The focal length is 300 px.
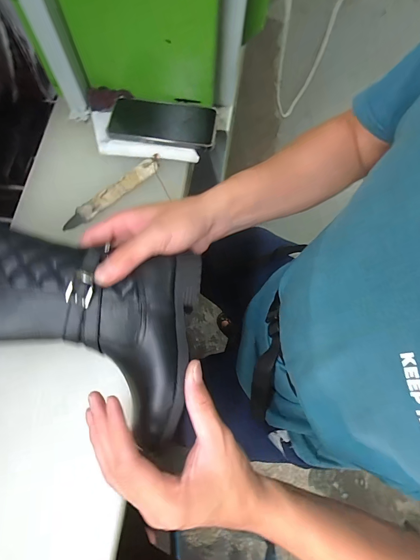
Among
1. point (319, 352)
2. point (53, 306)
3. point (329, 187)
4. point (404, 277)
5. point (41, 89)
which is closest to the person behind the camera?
point (404, 277)

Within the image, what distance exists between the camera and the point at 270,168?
35.9cm

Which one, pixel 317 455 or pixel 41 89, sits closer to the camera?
pixel 317 455

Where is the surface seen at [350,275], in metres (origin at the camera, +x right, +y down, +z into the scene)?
(0.121, -0.004, 0.280)

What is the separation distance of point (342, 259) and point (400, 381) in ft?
0.386

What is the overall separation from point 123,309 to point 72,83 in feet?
1.209

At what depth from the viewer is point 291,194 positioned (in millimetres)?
371

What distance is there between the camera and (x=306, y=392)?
348 mm

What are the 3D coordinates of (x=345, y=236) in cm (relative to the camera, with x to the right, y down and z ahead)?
(12.8, -4.2, 30.7)

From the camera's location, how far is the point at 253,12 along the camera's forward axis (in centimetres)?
44.0

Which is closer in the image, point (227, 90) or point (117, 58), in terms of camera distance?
point (117, 58)

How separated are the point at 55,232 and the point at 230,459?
353 millimetres

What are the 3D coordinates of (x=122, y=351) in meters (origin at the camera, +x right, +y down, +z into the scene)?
(-0.083, 0.067, 0.277)

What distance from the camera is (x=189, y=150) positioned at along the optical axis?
0.460 metres

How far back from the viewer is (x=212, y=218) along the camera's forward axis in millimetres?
323

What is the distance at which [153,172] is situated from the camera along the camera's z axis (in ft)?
1.466

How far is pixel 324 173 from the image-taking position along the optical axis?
380mm

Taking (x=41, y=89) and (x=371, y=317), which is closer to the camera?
(x=371, y=317)

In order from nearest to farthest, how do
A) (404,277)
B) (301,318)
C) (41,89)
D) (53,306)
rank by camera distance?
(404,277), (53,306), (301,318), (41,89)

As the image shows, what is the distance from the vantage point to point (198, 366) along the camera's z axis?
0.254 m

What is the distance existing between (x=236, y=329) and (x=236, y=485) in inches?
30.21

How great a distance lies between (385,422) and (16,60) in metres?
0.668

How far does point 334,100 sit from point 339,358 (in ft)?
6.205
